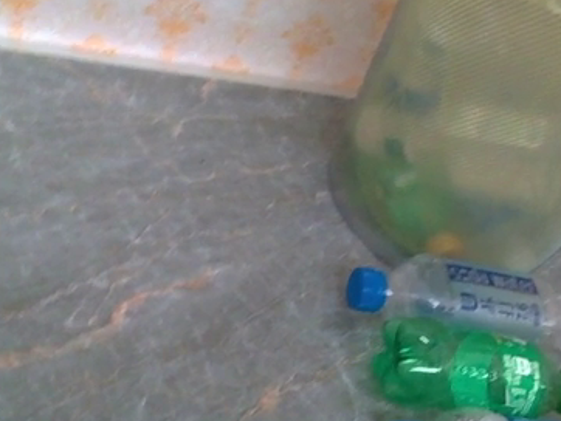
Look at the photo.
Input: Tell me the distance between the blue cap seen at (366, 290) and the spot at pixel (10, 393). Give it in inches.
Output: Just about 9.4 inches.
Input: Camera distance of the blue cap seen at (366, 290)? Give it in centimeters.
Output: Somewhere near 43.1 centimeters.
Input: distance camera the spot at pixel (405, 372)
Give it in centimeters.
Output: Roughly 39.1 centimeters from the viewpoint.
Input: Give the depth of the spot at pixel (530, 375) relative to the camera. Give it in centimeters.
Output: 39.8 centimeters from the camera.
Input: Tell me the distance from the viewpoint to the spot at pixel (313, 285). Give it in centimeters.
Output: The camera is 47.0 centimeters from the spot at pixel (313, 285).
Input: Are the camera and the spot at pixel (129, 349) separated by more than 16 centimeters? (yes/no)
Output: yes
